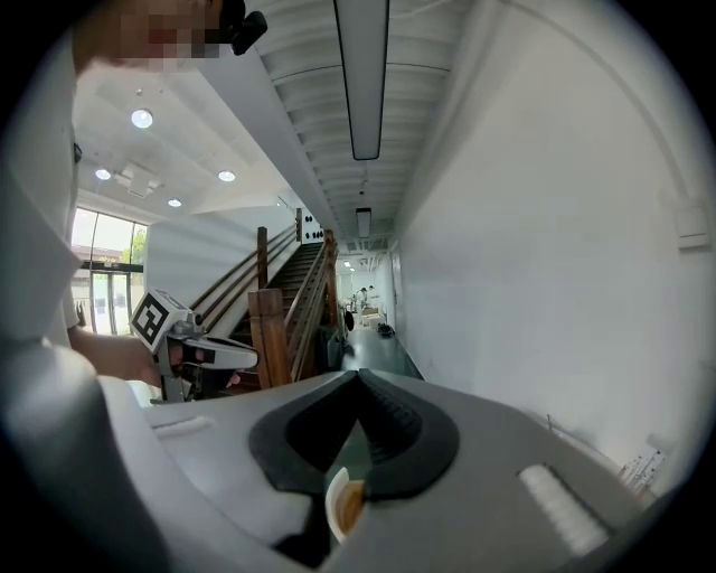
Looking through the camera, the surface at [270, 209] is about 12.2 feet away.
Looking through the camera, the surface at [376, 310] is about 17.3 feet away.
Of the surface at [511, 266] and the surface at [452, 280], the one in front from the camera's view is the surface at [511, 266].
